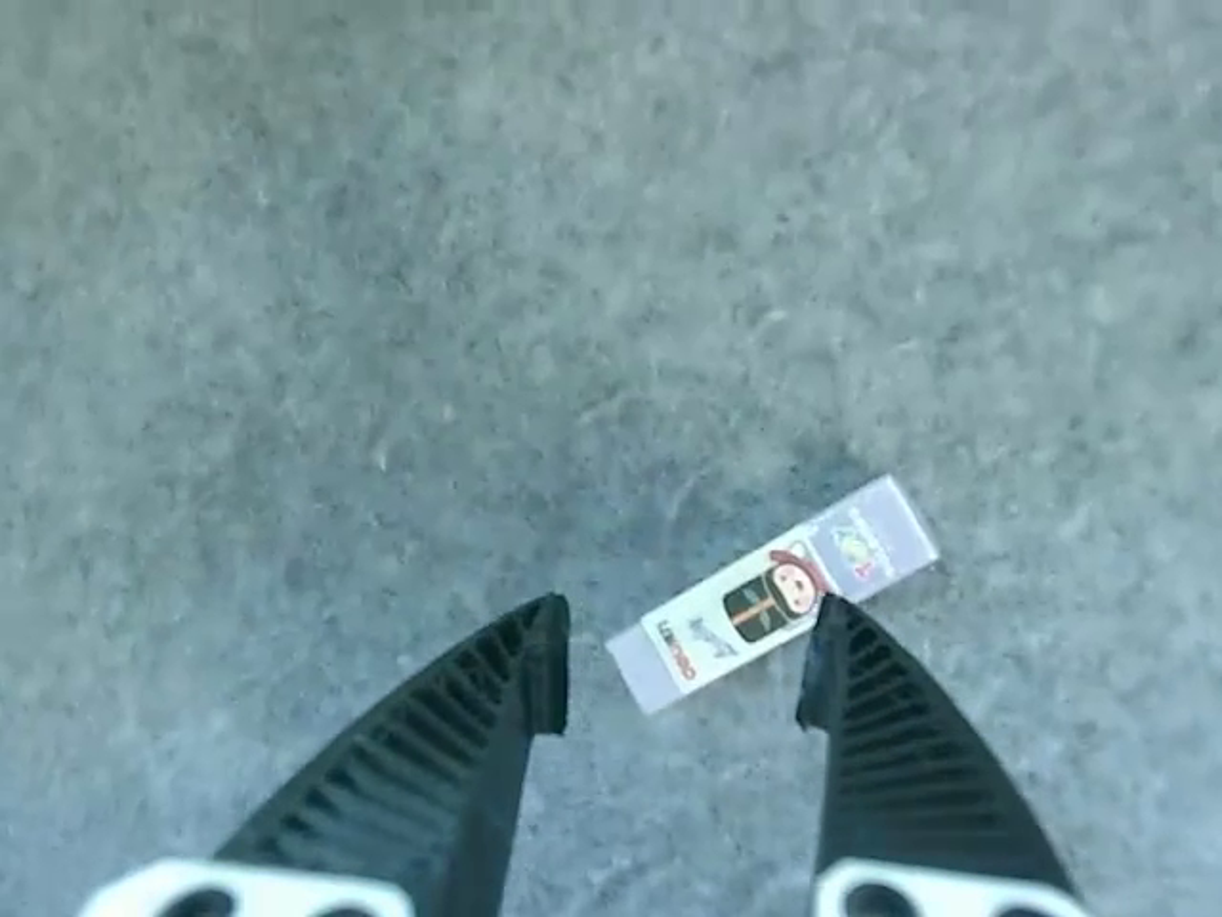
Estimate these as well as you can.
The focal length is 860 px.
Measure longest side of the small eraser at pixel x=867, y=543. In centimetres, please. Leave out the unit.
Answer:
5.9
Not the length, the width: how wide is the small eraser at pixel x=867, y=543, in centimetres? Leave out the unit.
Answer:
1.6
